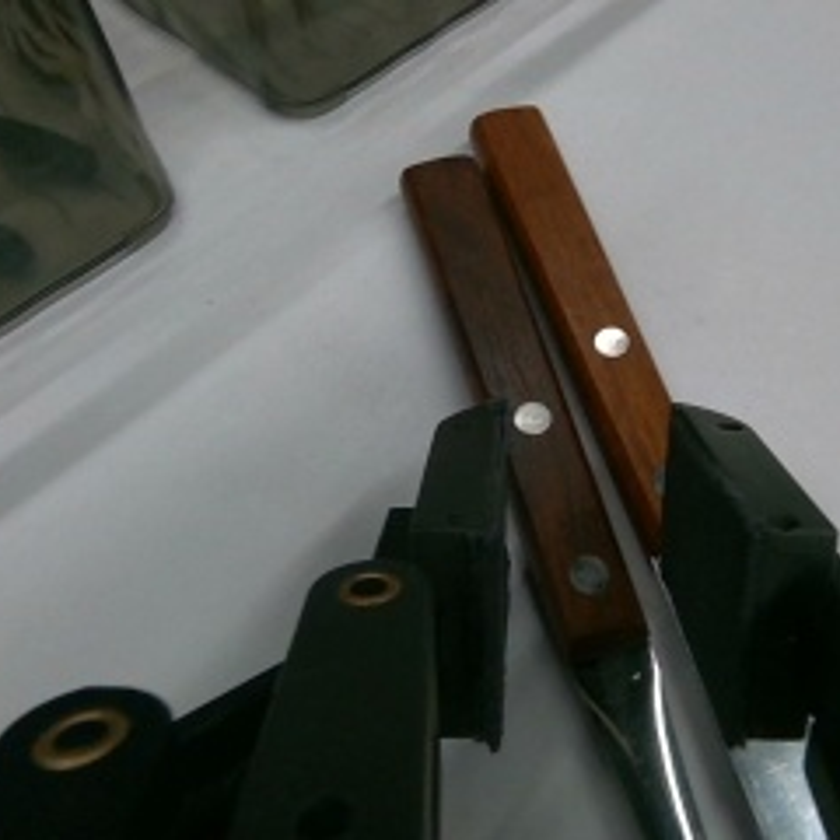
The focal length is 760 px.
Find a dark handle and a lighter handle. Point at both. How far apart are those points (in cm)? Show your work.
Dark handle: at (509, 358), depth ≈ 11.5 cm
Lighter handle: at (586, 299), depth ≈ 13.4 cm
Difference in the image plane ≈ 1.8 cm
Depth difference = 13.4 - 11.5 = 1.9 cm
Straight-line distance = √(difference in the image plane² + depth difference²) = √(1.8² + 1.9²) = 2.6 cm
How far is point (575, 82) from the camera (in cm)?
17.6
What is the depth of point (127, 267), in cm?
14.5
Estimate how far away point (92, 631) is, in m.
0.11
